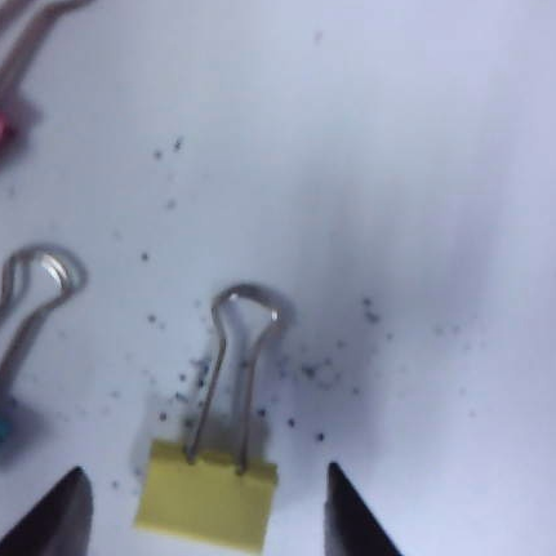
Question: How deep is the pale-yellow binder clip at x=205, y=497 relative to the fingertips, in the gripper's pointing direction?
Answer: Along the gripper's pointing direction, the pale-yellow binder clip at x=205, y=497 lies ahead of the fingertips by 0.4in.

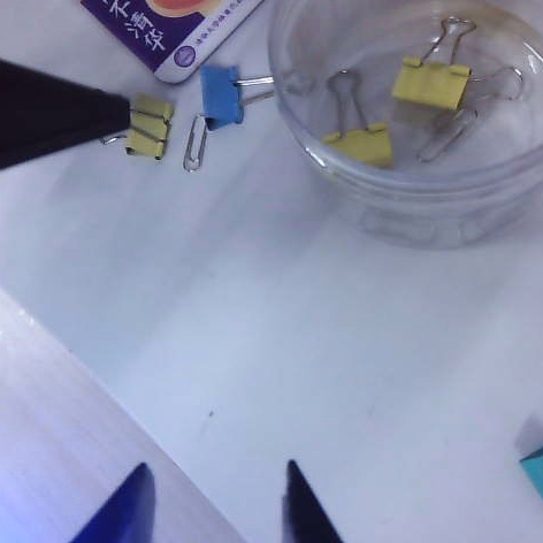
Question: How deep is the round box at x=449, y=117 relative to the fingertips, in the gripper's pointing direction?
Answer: Along the gripper's pointing direction, the round box at x=449, y=117 lies ahead of the fingertips by 5.7in.

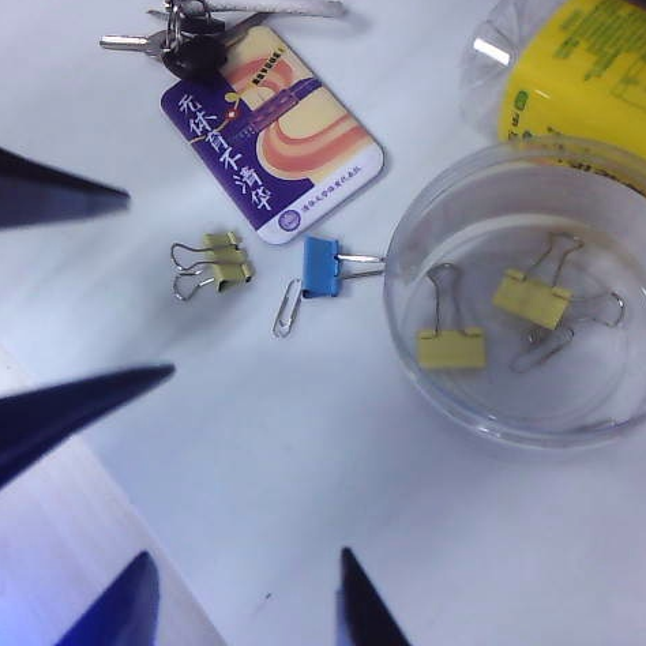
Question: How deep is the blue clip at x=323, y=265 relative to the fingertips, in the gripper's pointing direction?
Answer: Along the gripper's pointing direction, the blue clip at x=323, y=265 lies ahead of the fingertips by 7.1in.

